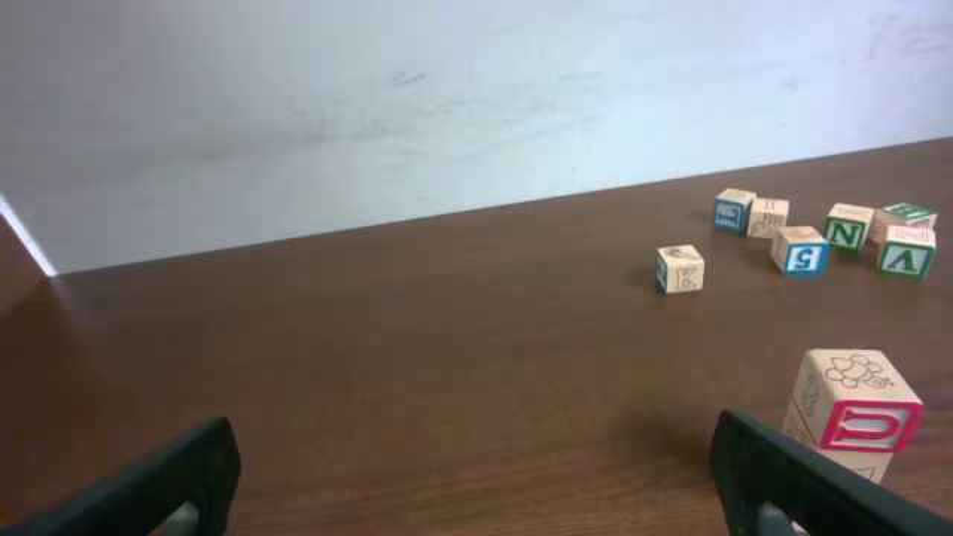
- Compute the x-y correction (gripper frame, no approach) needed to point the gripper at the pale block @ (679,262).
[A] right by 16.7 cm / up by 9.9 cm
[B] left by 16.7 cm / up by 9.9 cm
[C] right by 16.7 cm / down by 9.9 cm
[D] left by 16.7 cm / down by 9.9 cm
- [C] right by 16.7 cm / down by 9.9 cm
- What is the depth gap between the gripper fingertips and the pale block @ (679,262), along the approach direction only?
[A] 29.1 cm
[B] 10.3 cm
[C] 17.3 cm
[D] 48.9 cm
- [A] 29.1 cm
